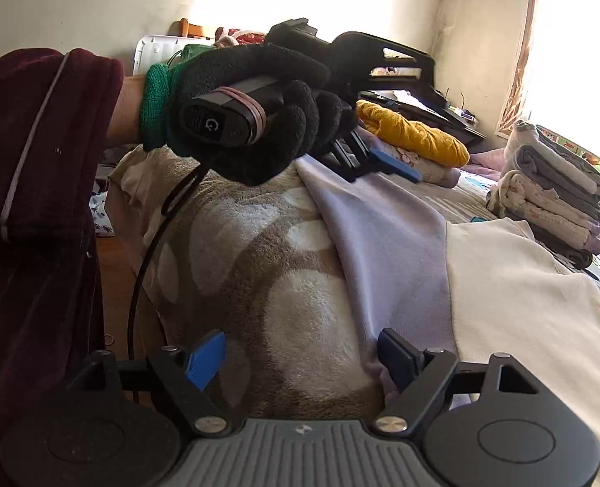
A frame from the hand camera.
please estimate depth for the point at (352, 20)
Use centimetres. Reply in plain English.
Somewhere near 150.5 cm.

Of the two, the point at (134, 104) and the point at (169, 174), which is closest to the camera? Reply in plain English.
The point at (134, 104), by the look of it.

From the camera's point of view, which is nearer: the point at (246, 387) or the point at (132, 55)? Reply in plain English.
Closer: the point at (246, 387)

